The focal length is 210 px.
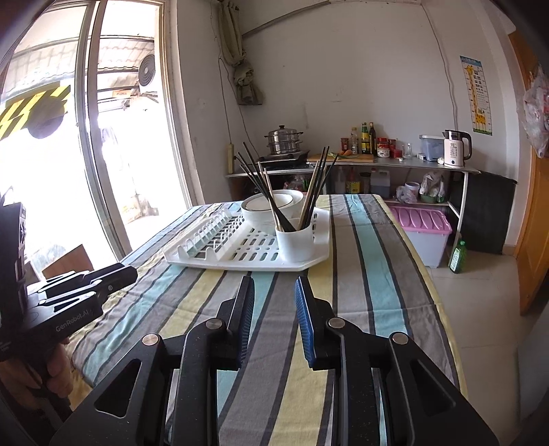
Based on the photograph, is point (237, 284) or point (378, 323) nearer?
point (378, 323)

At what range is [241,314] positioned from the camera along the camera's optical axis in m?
0.09

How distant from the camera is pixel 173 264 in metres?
0.43

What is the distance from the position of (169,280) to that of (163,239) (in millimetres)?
249

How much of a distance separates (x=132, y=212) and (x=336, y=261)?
3.94 meters

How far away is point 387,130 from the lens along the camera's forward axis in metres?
1.34

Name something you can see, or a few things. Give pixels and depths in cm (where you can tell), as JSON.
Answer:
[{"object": "white holder cup", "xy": [296, 242], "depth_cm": 36.1}, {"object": "pink-lidded bin", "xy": [424, 223], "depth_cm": 115.3}, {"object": "white dish rack", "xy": [220, 254], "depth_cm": 43.4}, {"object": "kitchen shelf", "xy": [377, 161], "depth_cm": 114.4}, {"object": "white bowl", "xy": [264, 206]}]

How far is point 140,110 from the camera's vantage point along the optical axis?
2249mm

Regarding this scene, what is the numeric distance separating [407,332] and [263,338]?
0.621ft

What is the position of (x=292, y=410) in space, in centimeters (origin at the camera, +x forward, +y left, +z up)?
(15.3, -1.9, -18.1)

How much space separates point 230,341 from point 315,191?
1.100 feet

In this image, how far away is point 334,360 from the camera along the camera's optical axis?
6.5cm

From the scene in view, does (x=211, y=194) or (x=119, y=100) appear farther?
(x=119, y=100)

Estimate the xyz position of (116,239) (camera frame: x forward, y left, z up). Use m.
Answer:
(0.948, 0.878, -0.051)

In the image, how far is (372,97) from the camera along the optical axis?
127.4 cm

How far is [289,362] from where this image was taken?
212 mm

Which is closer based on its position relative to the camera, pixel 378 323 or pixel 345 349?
pixel 345 349

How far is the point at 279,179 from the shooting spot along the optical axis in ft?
5.26
